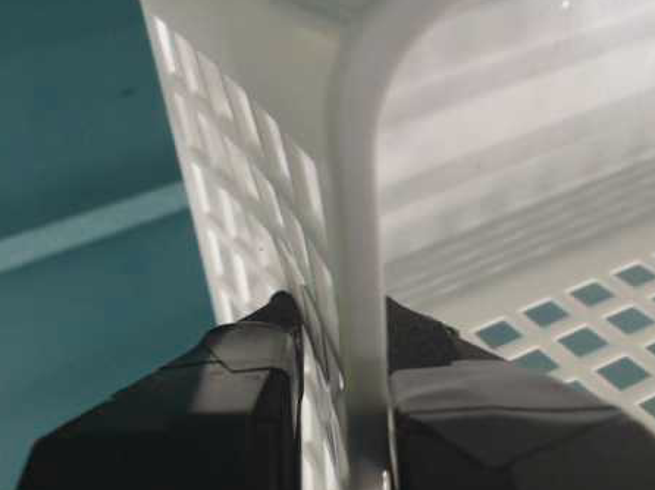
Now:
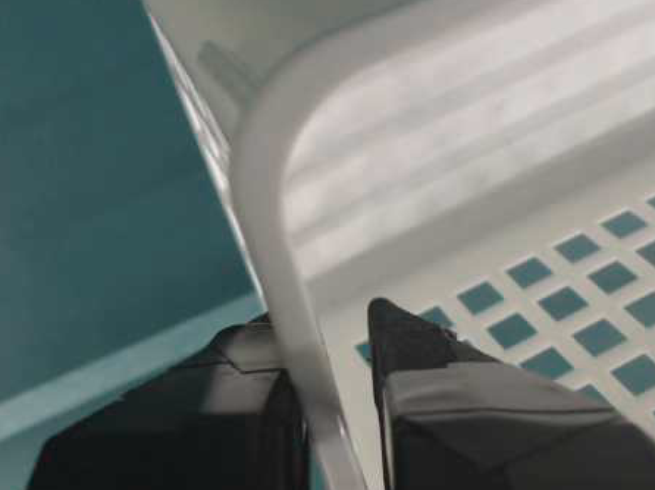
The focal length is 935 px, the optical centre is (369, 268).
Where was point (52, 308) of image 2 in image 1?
out of view
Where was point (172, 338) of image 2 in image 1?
out of view
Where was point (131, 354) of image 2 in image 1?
out of view
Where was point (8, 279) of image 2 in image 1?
out of view
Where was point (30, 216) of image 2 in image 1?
out of view
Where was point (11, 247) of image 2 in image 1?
out of view
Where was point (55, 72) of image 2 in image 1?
out of view
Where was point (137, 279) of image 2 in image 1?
out of view
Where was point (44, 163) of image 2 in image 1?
out of view
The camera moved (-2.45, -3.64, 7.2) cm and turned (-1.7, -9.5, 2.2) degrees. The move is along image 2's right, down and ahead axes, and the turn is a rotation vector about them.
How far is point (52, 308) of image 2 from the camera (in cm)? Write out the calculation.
Match in image 1: out of view, so can't triangulate
Estimated depth ~ 30.9 cm
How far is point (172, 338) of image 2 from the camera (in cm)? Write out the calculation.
Match in image 1: out of view, so can't triangulate
Estimated depth ~ 32.8 cm
